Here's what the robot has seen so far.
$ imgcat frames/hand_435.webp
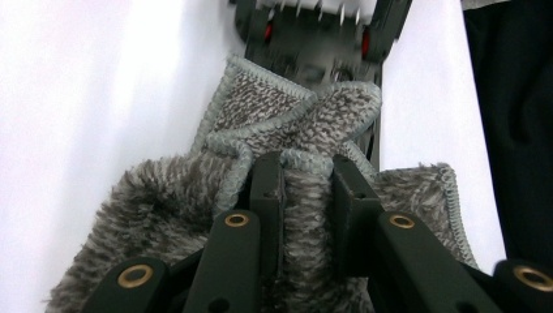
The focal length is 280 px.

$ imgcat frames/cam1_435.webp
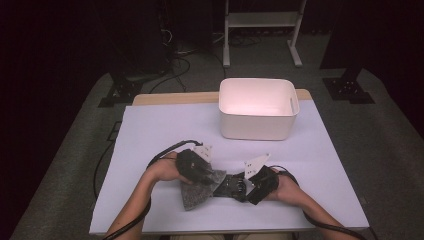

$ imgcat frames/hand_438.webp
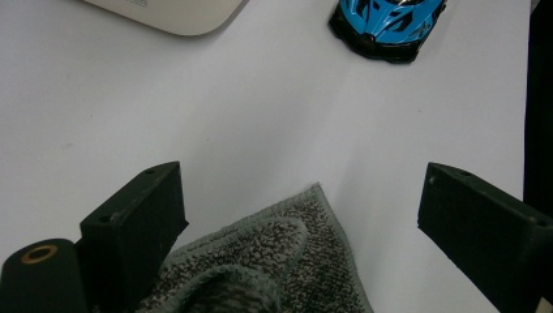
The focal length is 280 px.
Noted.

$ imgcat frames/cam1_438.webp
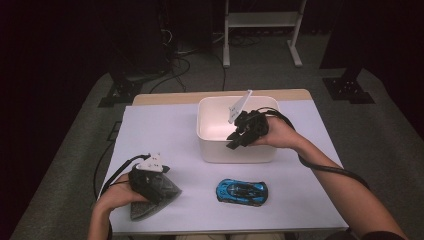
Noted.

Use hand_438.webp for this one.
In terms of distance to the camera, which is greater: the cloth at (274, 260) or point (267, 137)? point (267, 137)
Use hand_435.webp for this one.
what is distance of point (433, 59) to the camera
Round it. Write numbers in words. nineteen centimetres
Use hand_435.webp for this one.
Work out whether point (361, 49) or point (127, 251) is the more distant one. point (361, 49)
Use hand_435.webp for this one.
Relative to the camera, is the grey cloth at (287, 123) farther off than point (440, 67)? no
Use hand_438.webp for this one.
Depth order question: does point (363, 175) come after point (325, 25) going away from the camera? no
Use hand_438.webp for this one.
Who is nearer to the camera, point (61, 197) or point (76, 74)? point (61, 197)
